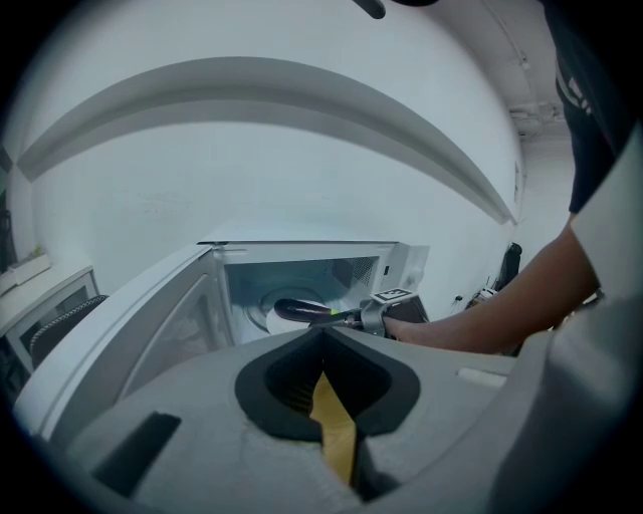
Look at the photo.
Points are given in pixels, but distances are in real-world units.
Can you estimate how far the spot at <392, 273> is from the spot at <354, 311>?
144 mm
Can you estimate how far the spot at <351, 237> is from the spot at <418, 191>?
714 mm
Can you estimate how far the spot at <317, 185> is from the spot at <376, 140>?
354 mm
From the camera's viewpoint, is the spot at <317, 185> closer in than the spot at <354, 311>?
no
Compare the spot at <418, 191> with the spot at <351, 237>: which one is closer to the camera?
the spot at <351, 237>
